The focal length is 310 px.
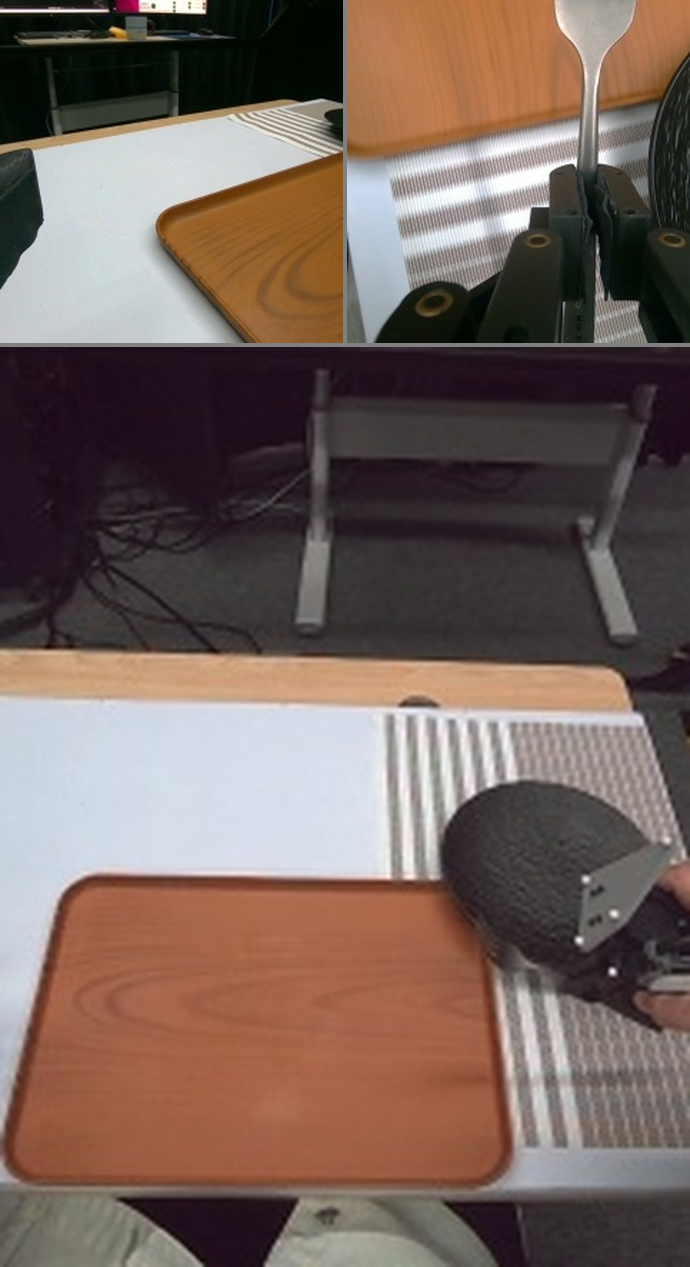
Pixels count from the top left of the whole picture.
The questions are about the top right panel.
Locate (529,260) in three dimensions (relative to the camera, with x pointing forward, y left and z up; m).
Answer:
(0.064, -0.002, -0.018)

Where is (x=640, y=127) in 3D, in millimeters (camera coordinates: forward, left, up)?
(189, -78, 28)

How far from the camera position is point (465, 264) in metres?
0.183

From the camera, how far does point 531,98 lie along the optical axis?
0.190 meters

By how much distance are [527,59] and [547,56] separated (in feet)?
0.041

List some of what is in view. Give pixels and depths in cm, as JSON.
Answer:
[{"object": "silver utensil", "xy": [591, 93], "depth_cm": 9.0}, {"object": "wooden tray", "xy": [471, 65], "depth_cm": 19.2}, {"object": "striped placemat", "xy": [463, 193], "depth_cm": 18.6}]

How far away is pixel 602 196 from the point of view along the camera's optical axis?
8.7 cm

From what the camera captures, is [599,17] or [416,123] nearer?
[599,17]

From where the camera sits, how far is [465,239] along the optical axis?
0.604ft

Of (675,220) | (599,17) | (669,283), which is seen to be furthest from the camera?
(675,220)

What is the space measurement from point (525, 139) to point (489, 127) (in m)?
0.022

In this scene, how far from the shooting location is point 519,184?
18.6 centimetres

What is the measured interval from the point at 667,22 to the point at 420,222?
200mm

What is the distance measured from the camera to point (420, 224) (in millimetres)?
185

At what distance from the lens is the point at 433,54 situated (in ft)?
0.631

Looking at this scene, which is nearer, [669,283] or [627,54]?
[669,283]

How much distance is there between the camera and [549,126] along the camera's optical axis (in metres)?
0.190
